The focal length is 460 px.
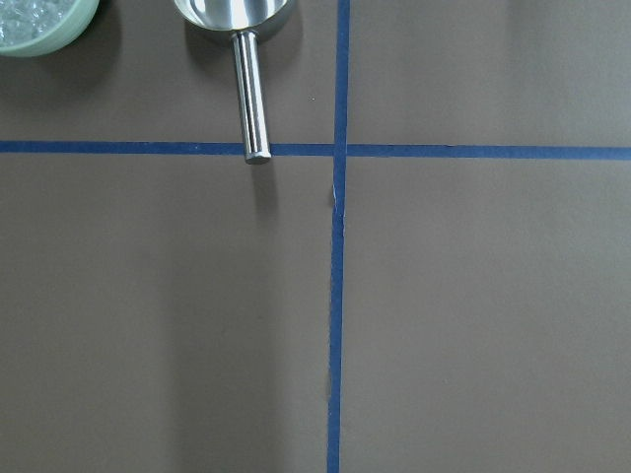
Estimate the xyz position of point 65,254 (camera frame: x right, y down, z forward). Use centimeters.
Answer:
(-20.8, 1.6, 37.8)

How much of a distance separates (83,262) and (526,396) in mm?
376

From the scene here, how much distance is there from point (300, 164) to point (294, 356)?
156mm

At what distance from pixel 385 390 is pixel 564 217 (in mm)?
199

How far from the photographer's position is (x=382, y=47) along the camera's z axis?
0.368 meters

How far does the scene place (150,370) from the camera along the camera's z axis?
1.229 feet

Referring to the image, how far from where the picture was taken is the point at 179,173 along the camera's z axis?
37.4 centimetres

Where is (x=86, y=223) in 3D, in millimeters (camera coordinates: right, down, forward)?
(-191, -10, 377)

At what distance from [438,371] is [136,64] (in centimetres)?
35.1

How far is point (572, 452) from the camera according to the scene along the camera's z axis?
361 mm

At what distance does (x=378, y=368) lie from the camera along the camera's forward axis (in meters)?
0.367

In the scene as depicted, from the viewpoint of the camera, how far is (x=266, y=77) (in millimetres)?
372

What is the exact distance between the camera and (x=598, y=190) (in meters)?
0.361

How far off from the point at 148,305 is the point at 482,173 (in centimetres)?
29.2

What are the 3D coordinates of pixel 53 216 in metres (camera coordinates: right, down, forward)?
(-0.218, -0.016, 0.378)

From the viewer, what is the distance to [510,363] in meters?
0.363

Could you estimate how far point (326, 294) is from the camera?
0.369 m

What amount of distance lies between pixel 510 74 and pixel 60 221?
0.386 meters
